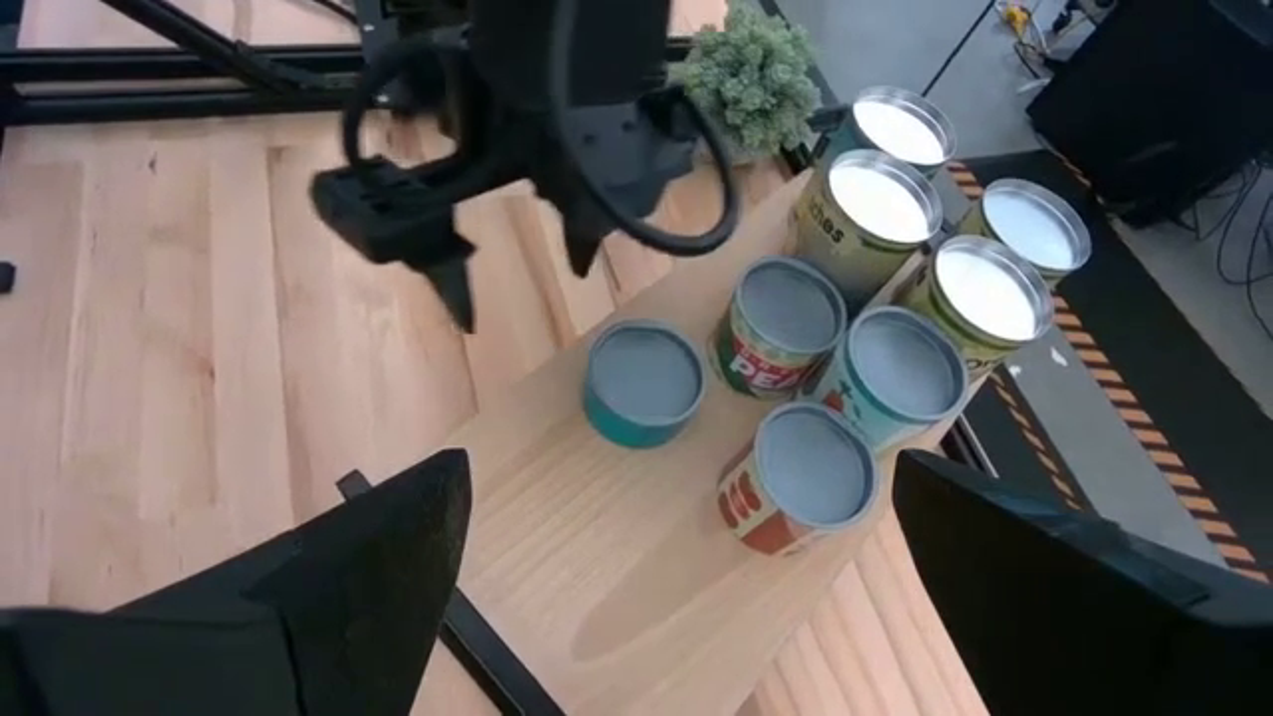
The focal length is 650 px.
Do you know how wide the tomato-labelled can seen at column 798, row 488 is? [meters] 0.056 m
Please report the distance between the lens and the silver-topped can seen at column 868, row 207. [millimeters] 350 mm
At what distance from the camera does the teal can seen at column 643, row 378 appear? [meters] 0.349 m
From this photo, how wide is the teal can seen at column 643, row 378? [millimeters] 66 mm
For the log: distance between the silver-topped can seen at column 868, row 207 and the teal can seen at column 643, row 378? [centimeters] 15.4 cm
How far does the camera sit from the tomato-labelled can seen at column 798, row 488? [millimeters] 306 mm
